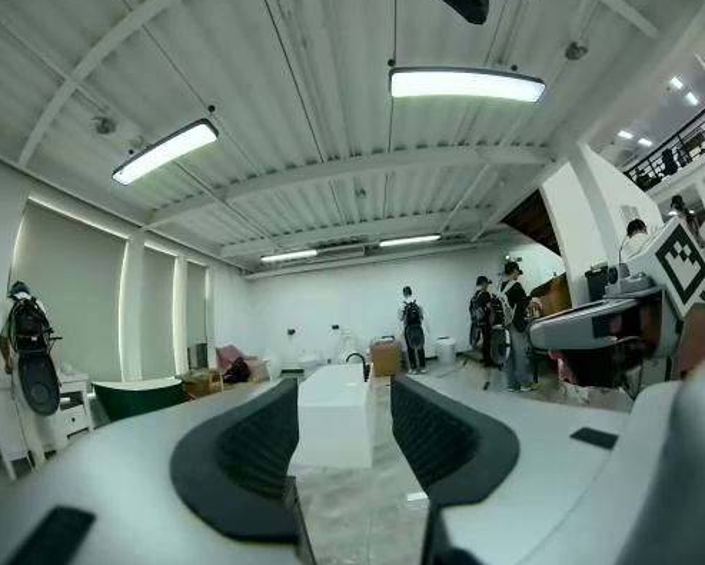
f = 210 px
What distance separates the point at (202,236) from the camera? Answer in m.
Its depth is about 3.277m.
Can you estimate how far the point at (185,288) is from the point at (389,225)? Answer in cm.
They're about 372.7cm apart.
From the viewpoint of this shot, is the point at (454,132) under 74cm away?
No
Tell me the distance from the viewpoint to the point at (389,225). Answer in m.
Estimated at 3.661m.
